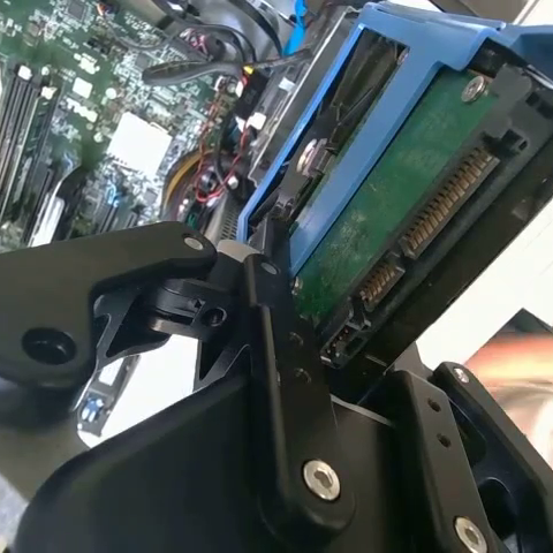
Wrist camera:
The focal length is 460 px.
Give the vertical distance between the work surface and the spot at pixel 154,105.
~0.0 inches
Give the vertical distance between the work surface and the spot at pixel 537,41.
~12.4 inches
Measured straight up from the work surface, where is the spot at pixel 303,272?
~11.8 inches
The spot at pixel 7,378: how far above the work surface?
~14.5 inches
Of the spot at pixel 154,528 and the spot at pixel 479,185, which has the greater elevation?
the spot at pixel 154,528
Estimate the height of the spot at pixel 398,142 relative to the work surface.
~11.8 inches
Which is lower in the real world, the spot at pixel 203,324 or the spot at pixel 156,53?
the spot at pixel 156,53
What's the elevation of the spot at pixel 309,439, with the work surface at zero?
~14.5 inches
